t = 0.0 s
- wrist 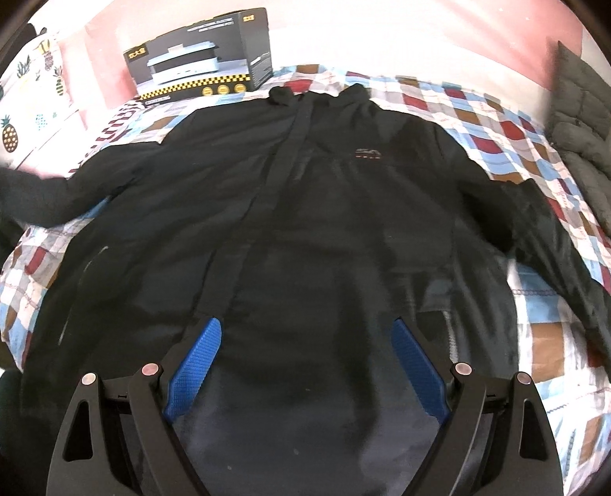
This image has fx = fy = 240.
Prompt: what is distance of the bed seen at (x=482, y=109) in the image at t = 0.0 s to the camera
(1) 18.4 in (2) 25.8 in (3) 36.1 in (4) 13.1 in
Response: (1)

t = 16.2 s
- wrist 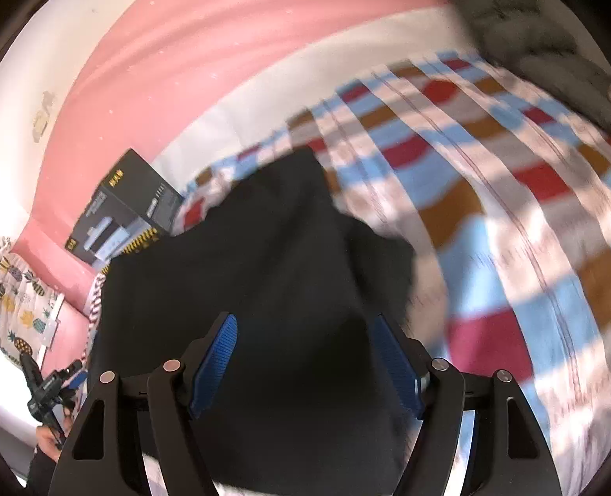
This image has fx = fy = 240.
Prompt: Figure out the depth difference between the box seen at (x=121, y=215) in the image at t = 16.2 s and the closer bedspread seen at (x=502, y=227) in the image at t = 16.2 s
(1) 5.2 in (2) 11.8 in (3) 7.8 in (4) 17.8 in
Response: (2)

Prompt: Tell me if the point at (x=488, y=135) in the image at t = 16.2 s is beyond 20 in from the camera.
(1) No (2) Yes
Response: (1)

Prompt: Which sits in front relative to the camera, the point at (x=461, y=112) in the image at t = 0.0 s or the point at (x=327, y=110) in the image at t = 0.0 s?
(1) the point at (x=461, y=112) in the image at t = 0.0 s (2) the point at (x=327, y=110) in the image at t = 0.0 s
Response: (2)

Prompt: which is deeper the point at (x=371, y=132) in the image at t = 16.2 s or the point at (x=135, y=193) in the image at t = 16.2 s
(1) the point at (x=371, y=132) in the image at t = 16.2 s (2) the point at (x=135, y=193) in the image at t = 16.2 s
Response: (2)

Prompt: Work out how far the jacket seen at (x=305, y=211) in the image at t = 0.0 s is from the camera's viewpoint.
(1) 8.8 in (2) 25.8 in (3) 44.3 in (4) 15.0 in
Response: (1)

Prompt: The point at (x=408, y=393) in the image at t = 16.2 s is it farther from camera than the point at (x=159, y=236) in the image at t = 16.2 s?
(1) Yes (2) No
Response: (2)

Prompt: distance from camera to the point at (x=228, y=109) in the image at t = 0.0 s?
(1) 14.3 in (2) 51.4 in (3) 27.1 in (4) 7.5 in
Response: (1)

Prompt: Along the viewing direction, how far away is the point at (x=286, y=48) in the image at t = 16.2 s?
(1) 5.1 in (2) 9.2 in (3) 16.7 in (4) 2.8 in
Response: (3)

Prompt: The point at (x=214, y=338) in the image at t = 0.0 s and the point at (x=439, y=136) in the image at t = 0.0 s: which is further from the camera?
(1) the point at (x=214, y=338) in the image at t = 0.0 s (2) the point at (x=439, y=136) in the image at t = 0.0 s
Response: (2)

